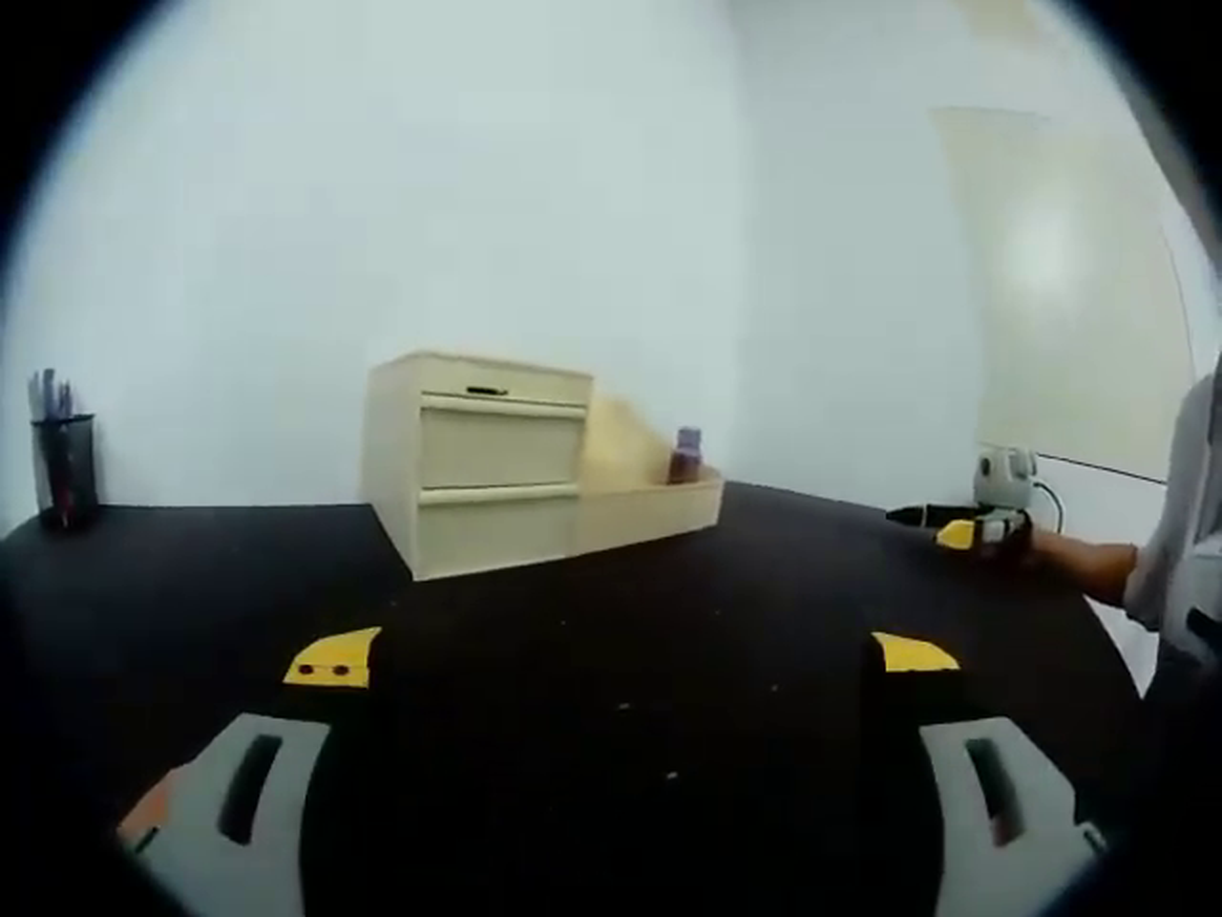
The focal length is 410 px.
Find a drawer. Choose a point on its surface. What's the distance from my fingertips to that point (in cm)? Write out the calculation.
Where the fingertips would meet: pixel (610, 615), depth ≈ 12.4 cm
Drawer: pixel (478, 440), depth ≈ 25.4 cm
Forward = object depth − fingertip depth = 25.4 − 12.4 = 13.0 cm
Right of the fingertips ≈ -8.9 cm
Down from the fingertips ≈ -6.3 cm
Total distance = √(forward² + right² + down²) = √(13.0² + (-8.9)² + (-6.3)²) = 17.0 cm
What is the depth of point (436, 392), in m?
0.226
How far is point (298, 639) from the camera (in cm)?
13.7
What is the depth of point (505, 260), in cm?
44.7
